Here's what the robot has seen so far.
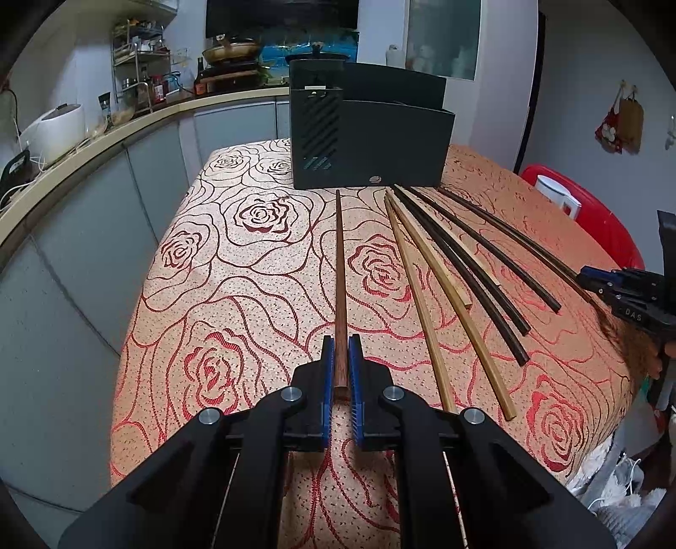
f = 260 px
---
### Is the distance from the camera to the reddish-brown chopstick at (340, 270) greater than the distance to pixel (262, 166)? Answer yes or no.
no

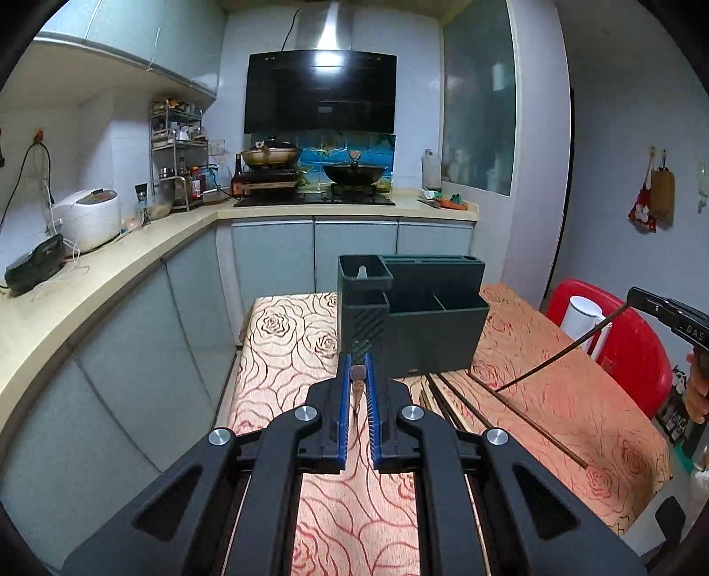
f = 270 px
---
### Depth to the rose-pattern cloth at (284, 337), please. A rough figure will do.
approximately 465 mm

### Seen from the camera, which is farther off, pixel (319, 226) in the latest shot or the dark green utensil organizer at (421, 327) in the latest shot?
pixel (319, 226) in the latest shot

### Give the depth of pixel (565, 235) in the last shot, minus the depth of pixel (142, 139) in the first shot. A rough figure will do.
1273 mm

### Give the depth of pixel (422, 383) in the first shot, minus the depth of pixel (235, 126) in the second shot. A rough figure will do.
-1173 mm

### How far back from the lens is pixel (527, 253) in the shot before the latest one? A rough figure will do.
approximately 238 mm

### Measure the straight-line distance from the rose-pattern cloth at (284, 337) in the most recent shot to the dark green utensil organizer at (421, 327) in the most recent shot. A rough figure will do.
approximately 244 mm

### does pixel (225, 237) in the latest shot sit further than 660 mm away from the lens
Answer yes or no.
yes

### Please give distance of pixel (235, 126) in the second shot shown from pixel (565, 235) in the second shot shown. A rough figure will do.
approximately 2690 mm

